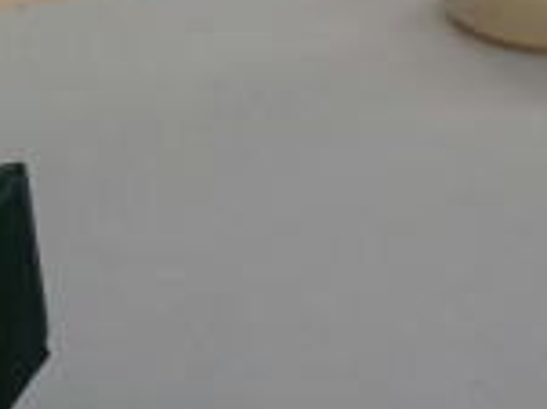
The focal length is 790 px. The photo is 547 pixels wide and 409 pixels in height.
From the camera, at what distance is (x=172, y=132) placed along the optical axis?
310 millimetres

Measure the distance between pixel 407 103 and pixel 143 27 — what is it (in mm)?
143

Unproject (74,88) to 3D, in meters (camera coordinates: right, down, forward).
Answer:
(-0.084, -0.049, 0.341)

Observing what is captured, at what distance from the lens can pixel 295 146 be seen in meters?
0.30

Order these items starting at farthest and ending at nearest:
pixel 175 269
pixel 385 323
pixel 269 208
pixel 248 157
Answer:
pixel 248 157
pixel 269 208
pixel 175 269
pixel 385 323

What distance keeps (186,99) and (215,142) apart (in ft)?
0.12

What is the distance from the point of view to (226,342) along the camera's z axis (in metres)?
0.22

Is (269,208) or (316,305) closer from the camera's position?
(316,305)

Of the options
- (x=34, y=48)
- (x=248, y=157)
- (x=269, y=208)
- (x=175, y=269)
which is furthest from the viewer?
(x=34, y=48)

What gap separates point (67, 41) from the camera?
1.242 feet

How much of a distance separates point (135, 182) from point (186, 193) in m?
0.02

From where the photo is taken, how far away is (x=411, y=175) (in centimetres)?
28.1

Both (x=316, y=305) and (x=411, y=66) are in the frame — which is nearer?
(x=316, y=305)

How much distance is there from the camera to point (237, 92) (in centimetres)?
33.5

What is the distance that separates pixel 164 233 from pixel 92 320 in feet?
0.14

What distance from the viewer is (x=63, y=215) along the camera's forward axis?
0.27 metres

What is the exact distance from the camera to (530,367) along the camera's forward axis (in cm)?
20.6

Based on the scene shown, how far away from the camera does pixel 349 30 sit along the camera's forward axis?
1.265 feet

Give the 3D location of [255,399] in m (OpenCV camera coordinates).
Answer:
(-0.004, 0.049, 0.201)

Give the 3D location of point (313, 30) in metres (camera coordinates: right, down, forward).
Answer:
(0.020, -0.086, 0.386)

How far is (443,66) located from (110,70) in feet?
0.49

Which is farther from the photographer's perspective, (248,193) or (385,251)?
(248,193)

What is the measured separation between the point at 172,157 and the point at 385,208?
8.3 centimetres
